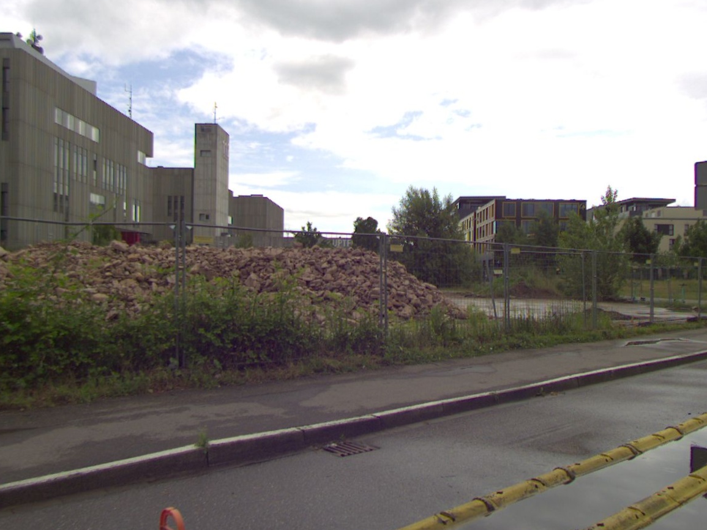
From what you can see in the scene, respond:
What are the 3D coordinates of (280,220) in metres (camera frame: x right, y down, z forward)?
(-1.05, -0.61, 8.73)

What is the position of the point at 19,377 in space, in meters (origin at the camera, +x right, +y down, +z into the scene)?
(-3.66, 1.19, 6.60)

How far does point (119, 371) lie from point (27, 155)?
67166 millimetres

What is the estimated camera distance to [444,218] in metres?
52.9

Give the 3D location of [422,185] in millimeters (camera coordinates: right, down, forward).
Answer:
(6180, -6844, 54985)

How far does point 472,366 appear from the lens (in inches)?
378

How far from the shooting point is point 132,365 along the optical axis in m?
7.46

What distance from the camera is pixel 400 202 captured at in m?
53.4

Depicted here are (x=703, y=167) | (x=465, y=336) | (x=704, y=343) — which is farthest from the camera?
(x=703, y=167)

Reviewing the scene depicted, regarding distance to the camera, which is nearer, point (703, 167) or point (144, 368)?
point (144, 368)

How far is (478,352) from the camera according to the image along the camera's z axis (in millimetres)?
10710

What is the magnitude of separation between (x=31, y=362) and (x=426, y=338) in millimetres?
6205

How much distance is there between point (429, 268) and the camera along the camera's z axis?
167 feet

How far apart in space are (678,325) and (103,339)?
15173 mm

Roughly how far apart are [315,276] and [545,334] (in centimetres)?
789

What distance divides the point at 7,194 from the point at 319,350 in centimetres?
6530

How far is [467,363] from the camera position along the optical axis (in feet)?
32.3

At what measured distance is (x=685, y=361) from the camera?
11410 mm

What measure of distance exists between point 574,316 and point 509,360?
454 cm

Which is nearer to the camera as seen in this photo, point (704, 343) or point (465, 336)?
point (465, 336)

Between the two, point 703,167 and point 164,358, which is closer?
point 164,358

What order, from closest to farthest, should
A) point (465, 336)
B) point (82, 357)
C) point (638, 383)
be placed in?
point (82, 357) < point (638, 383) < point (465, 336)

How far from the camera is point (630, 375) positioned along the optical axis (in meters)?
9.85
